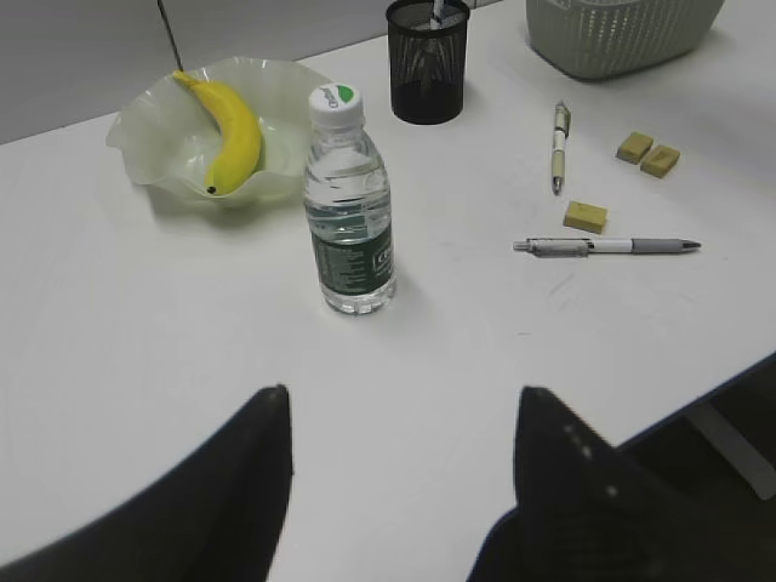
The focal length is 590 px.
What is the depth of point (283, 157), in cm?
59.2
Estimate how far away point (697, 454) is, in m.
1.13
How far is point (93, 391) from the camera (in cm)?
41.8
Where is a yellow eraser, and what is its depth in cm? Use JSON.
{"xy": [583, 217], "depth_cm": 49.8}
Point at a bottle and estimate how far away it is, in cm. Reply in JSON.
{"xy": [348, 188], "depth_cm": 37.1}
